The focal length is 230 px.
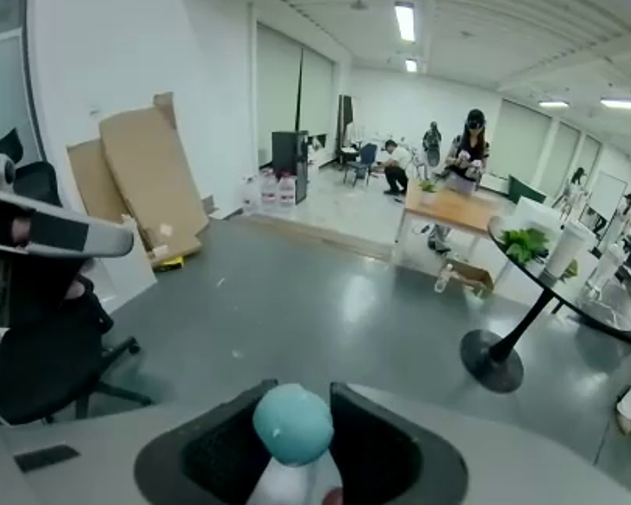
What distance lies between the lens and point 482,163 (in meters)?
1.964

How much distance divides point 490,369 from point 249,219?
2555 millimetres

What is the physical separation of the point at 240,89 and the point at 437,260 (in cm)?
281.4

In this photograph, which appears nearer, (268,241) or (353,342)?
(353,342)

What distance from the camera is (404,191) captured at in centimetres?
380.7

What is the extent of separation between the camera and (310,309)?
1.377 metres

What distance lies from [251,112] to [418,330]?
2.780 m

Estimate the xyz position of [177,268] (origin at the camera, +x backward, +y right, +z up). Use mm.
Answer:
(-1609, -1033, -107)

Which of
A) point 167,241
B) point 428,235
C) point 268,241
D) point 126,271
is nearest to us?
point 126,271

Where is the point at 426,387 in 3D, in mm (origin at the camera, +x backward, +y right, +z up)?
(-972, 543, -647)

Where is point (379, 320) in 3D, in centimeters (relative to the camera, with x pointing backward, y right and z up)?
(-132.8, 38.4, -40.3)

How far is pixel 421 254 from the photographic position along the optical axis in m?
2.392

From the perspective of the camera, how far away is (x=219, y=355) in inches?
41.92

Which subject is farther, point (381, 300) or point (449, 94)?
point (449, 94)

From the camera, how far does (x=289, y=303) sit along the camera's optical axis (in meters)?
1.408

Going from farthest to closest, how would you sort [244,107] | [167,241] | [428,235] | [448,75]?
[448,75]
[428,235]
[244,107]
[167,241]

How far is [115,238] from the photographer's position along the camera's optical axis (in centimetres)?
14.0

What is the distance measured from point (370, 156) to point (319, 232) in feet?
7.508

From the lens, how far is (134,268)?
1271 millimetres

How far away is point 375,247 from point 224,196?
1.745 m

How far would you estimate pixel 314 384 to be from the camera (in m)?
0.974

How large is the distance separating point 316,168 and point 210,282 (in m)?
2.719

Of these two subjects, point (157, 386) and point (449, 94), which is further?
point (449, 94)
